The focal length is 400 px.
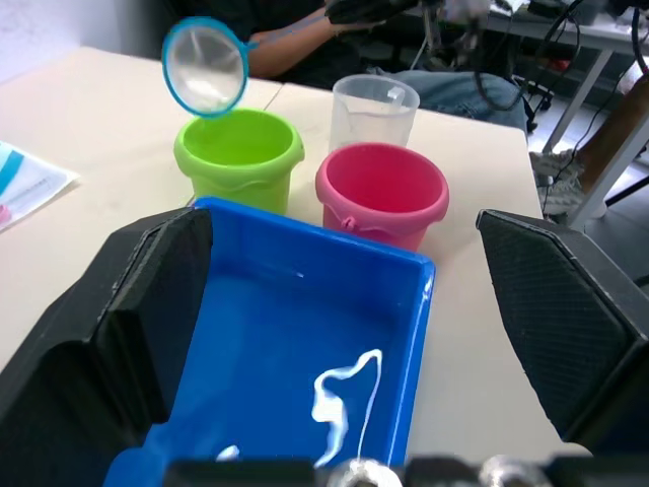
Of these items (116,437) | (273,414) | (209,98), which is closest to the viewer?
(116,437)

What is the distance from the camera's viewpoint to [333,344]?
1.019 ft

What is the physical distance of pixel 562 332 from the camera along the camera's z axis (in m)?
0.069

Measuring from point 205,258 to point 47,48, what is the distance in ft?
2.711

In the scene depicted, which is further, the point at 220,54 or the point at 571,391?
the point at 220,54

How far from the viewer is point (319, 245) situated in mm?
304

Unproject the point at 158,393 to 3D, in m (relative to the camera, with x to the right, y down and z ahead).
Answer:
(-0.028, 0.026, 0.068)

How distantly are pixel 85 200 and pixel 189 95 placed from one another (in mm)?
183

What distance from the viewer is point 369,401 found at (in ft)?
0.904

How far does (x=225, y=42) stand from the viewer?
1.091ft

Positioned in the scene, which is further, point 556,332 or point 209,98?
point 209,98

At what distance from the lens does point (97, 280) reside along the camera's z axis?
6.2 centimetres

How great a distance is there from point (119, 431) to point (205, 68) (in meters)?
0.339

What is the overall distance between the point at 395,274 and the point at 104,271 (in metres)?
0.248

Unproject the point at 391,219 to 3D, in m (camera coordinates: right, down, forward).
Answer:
(0.052, -0.016, 0.305)

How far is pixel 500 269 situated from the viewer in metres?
0.091

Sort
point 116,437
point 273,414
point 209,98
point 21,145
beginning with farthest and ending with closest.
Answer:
point 21,145, point 209,98, point 273,414, point 116,437

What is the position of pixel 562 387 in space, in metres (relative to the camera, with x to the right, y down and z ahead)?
(0.042, 0.026, 0.070)

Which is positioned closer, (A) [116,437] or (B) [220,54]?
(A) [116,437]

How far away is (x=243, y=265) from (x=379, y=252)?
118 mm

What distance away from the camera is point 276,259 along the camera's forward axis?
32.4cm

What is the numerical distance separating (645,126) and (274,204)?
1.250m

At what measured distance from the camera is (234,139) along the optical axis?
0.410m
